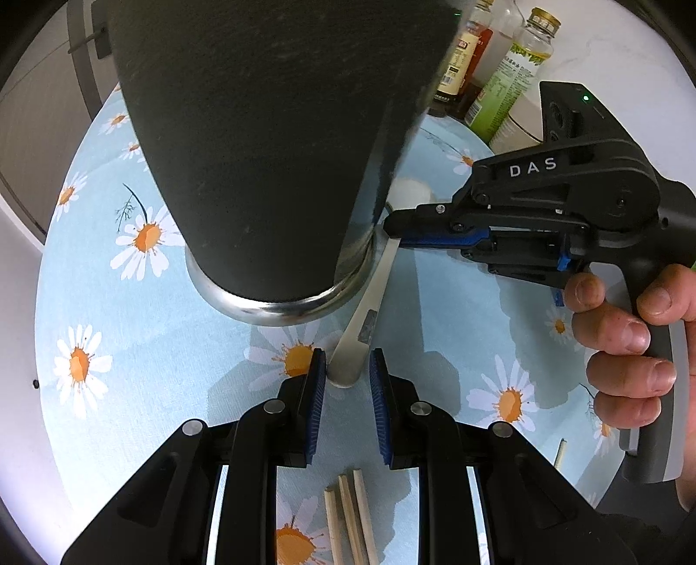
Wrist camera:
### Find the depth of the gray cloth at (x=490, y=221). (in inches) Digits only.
not in this picture

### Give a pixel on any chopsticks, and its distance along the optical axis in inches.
(x=349, y=521), 3.9 in

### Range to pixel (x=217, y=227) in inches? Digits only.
3.0

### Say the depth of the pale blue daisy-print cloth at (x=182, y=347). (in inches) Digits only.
4.8

